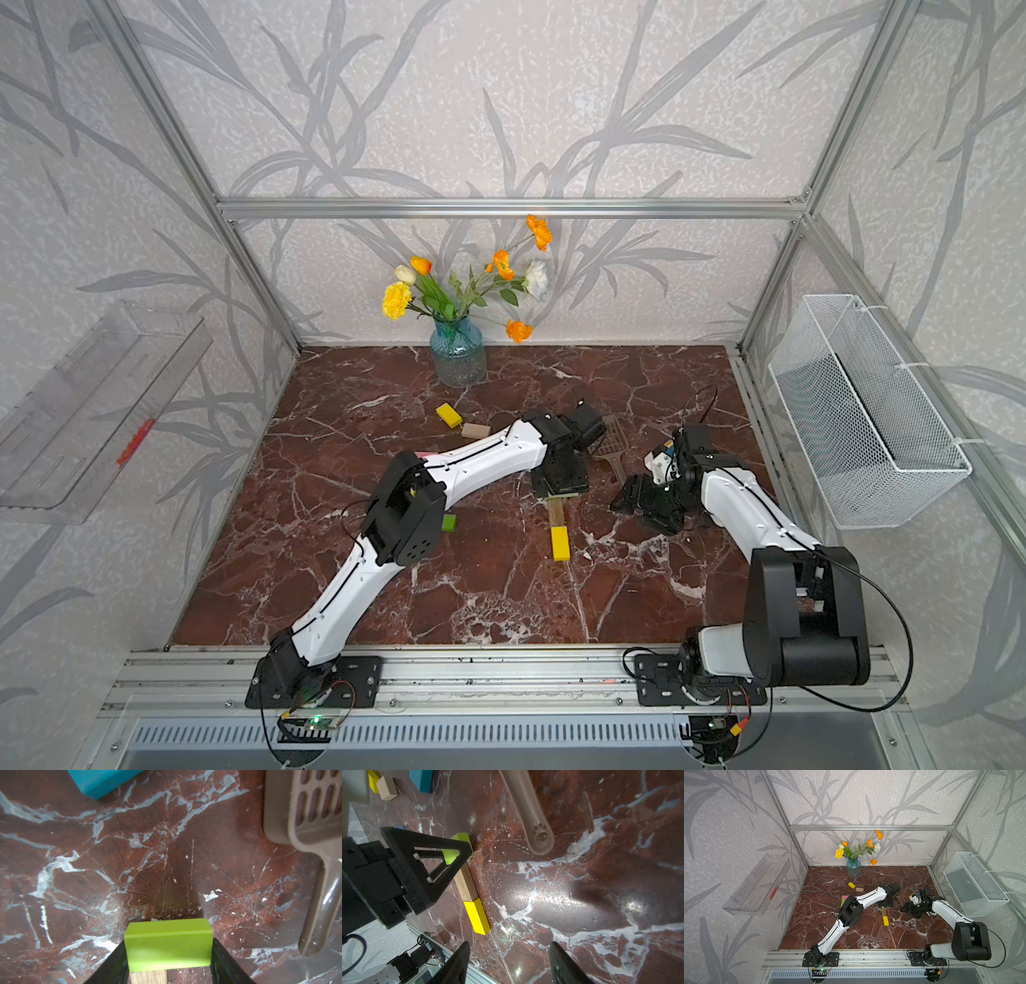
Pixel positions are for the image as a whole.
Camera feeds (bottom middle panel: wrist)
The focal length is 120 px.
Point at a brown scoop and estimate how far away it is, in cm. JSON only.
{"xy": [524, 801], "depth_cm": 9.8}
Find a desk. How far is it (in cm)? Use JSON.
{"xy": [592, 903], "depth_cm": 11.1}
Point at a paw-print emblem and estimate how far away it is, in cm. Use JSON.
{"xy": [540, 834], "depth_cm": 10.4}
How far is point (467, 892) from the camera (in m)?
0.195
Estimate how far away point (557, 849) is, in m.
0.113
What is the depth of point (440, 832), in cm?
20.9
